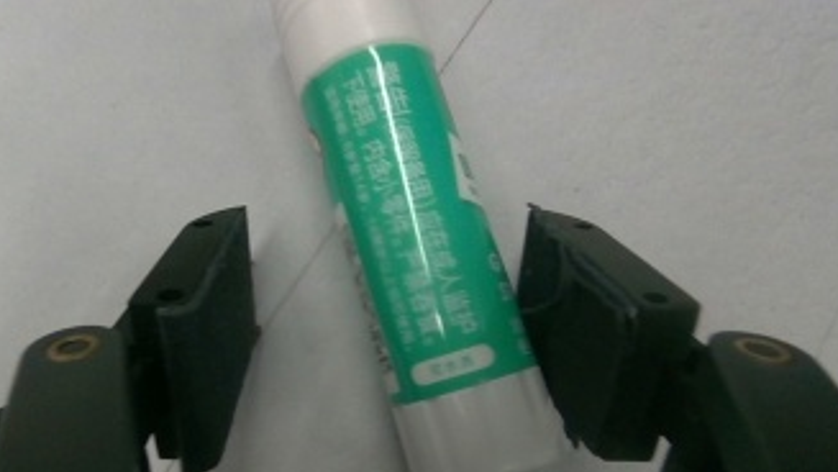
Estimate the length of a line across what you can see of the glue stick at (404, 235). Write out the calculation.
Real span ≈ 2.2 cm
Opposite edges: (352, 253), (483, 209)
Span in the image = √((483 − 352)² + (253 − 209)²) = 138 px
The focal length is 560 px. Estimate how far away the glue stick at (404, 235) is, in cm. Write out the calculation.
Distance from the camera = focal length × real span / span in the image = 560 × 2.2 / 138 = 8.9 cm
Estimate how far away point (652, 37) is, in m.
0.116
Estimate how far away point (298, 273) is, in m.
0.105
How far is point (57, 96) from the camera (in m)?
0.110
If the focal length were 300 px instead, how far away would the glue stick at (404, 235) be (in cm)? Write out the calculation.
Distance from the camera = focal length × real span / span in the image = 300 × 2.2 / 138 = 4.8 cm
